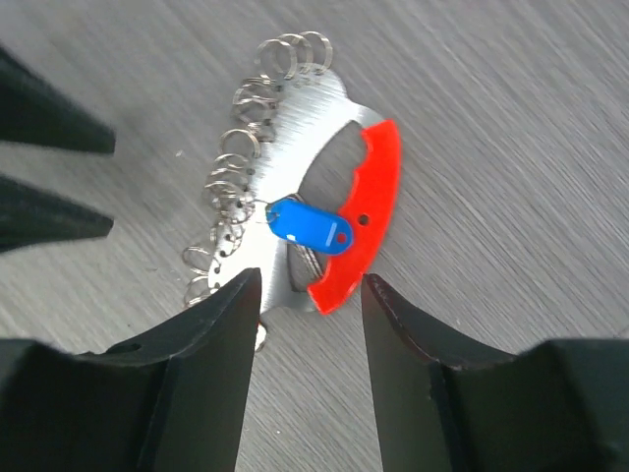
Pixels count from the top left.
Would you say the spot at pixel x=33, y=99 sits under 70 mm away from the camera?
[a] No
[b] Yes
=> a
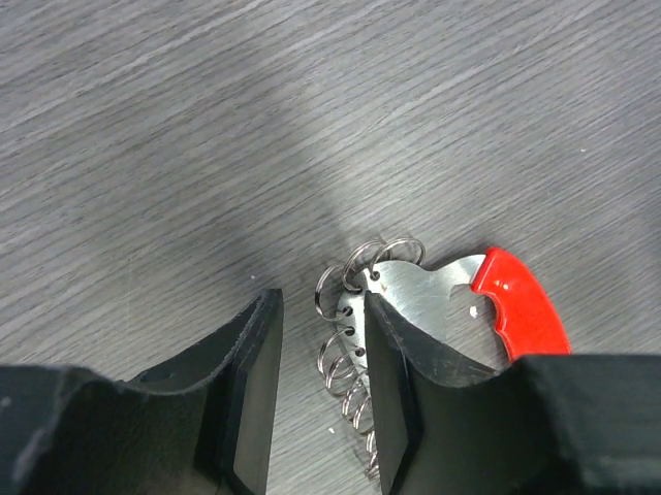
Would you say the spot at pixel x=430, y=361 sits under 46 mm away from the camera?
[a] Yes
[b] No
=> b
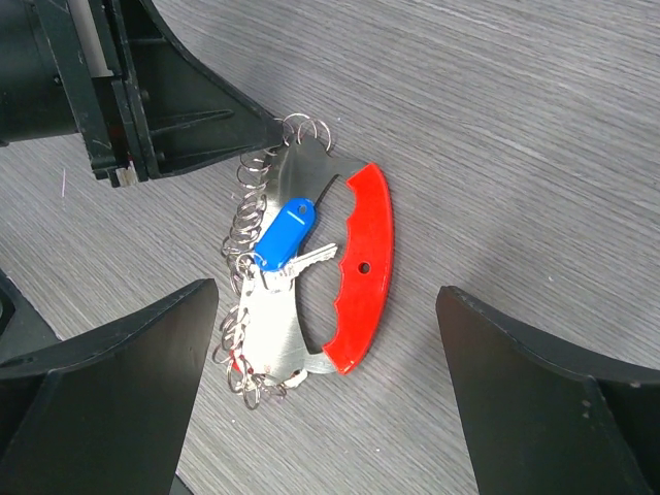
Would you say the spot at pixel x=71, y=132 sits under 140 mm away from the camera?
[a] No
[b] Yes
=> a
